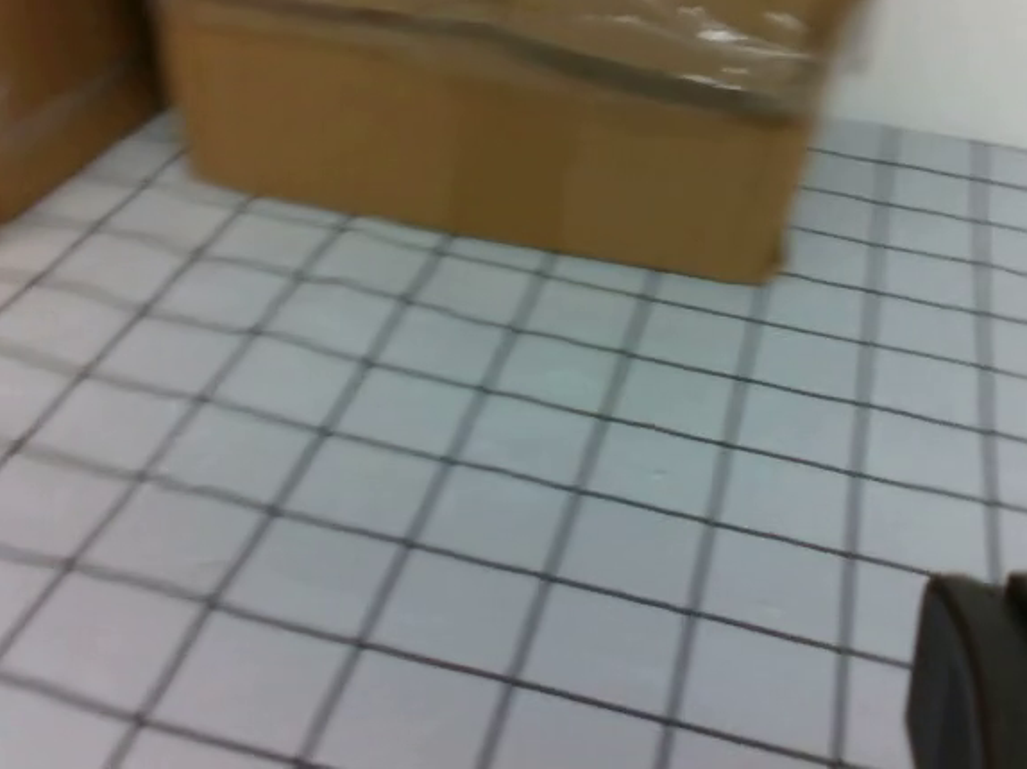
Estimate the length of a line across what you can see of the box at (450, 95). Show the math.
Physical span ~ 26.9 cm
Endpoints: (174, 95), (814, 95)
Span in pixels = 814 - 174 = 640 px
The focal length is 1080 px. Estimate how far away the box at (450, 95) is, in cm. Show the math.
Distance from the camera = focal length * physical span / span in pixels = 1080 * 26.9 / 640 = 45.4 cm
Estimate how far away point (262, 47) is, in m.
0.444
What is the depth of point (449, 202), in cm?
48.2
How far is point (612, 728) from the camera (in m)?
0.315
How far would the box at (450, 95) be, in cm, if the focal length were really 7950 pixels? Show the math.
Distance from the camera = focal length * physical span / span in pixels = 7950 * 26.9 / 640 = 334.1 cm
